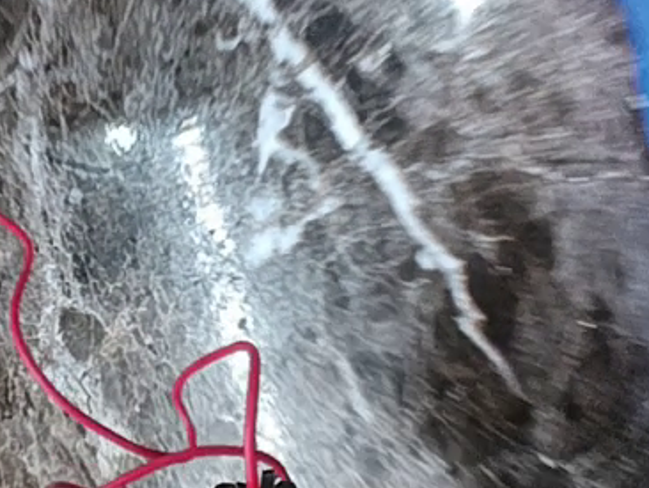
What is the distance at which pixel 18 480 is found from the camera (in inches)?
6.90

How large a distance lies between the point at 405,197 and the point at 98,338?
0.095 meters

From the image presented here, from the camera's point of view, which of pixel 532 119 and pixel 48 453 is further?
pixel 48 453

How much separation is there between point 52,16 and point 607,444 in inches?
7.87

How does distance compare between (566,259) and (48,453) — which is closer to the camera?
(566,259)

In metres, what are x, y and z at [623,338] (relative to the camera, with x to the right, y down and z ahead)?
(0.068, 0.022, 0.126)

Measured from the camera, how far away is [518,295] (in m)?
0.133

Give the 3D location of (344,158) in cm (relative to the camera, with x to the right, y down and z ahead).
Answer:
(0.5, -2.0, 14.5)

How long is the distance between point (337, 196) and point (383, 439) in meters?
0.059

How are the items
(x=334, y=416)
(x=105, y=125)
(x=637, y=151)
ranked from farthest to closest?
(x=105, y=125) → (x=334, y=416) → (x=637, y=151)

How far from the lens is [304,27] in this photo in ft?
0.485

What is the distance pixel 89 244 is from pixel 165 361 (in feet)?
0.135

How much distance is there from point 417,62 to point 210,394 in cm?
9.9

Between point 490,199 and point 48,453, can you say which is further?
point 48,453

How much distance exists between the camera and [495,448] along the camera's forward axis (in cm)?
13.4

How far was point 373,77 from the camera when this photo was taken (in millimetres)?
143

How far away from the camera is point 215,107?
0.508 ft

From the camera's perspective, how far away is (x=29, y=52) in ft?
0.576

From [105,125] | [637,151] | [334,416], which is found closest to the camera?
[637,151]

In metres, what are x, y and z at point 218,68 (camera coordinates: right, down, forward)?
(-0.028, -0.047, 0.155)

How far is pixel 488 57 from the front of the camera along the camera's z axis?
0.135m

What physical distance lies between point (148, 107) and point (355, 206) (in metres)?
0.066

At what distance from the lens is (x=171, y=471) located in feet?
0.518
